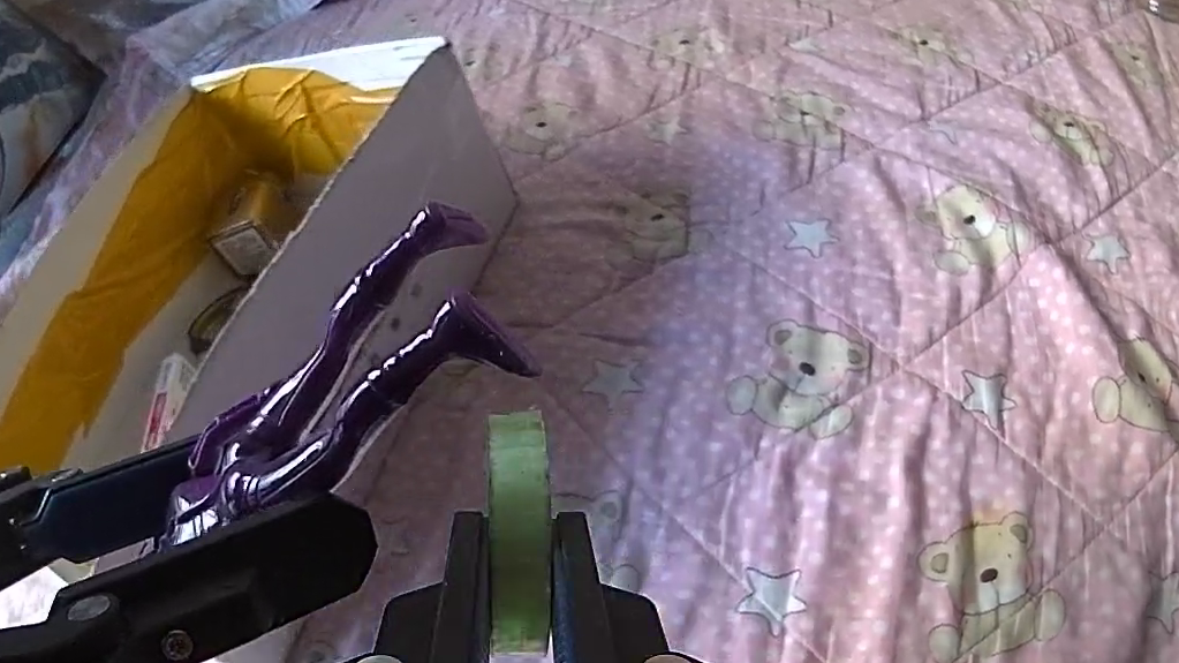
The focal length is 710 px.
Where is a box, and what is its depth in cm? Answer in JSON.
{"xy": [418, 138], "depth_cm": 32.5}
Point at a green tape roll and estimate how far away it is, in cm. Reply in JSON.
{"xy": [515, 436], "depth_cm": 12.4}
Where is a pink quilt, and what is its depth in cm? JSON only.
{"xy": [982, 331], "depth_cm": 27.6}
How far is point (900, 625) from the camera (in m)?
0.220
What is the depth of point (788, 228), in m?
0.348
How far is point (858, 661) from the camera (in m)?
0.219
